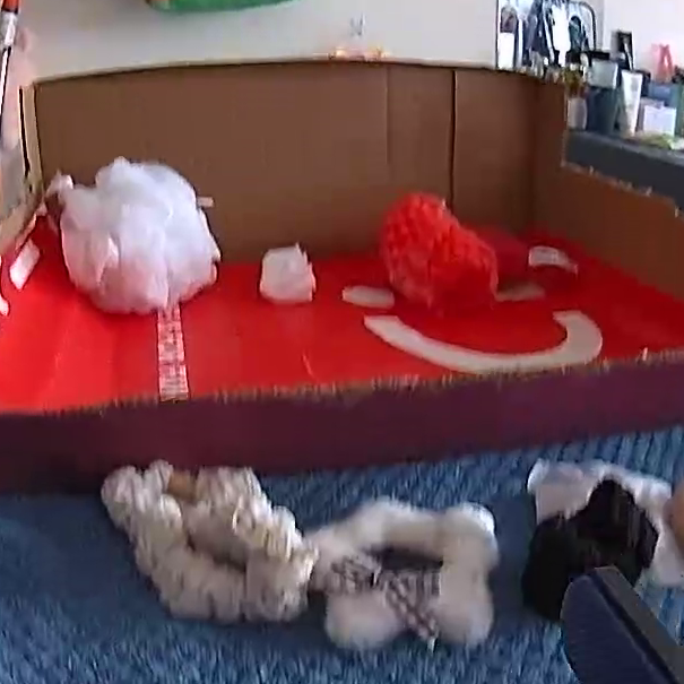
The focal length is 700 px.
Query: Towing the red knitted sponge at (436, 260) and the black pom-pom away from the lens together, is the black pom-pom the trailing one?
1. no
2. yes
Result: 2. yes
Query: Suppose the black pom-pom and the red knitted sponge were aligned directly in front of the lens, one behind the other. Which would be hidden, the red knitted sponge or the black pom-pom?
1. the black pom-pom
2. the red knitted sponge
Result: 2. the red knitted sponge
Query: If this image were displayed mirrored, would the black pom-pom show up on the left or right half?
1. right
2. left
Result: 2. left
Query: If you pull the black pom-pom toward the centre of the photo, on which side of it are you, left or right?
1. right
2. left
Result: 2. left
